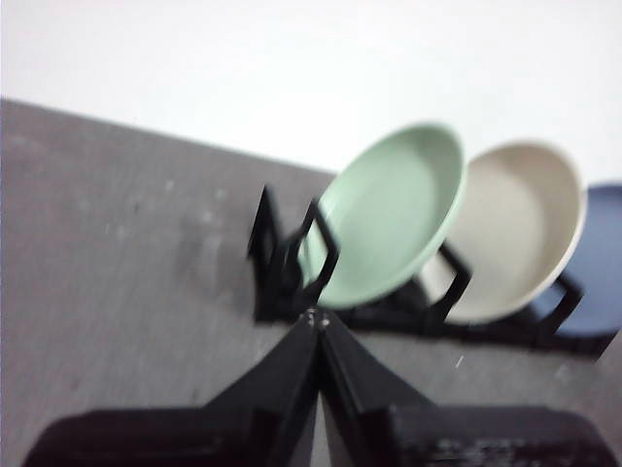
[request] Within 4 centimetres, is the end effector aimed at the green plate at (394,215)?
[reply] No
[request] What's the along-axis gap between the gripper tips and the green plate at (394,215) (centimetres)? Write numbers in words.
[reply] Twenty-nine centimetres
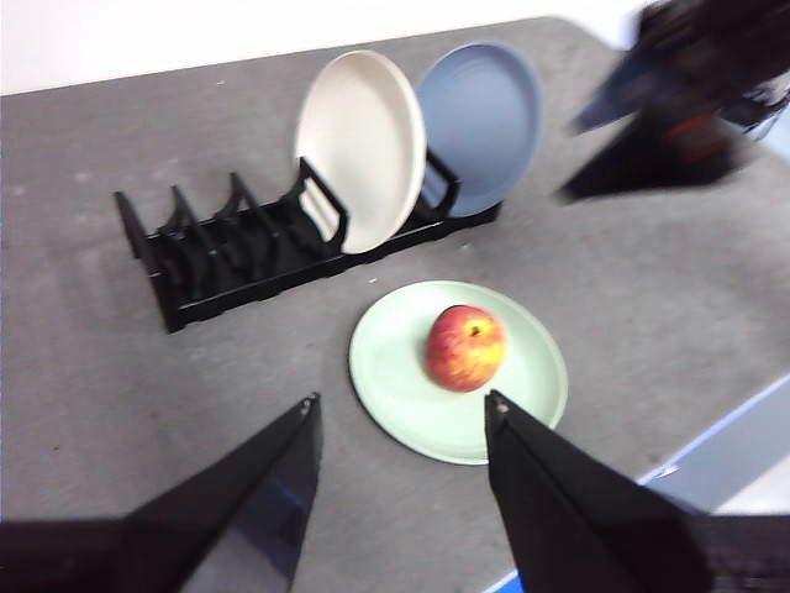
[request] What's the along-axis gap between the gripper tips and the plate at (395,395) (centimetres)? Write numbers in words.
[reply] Thirty-three centimetres
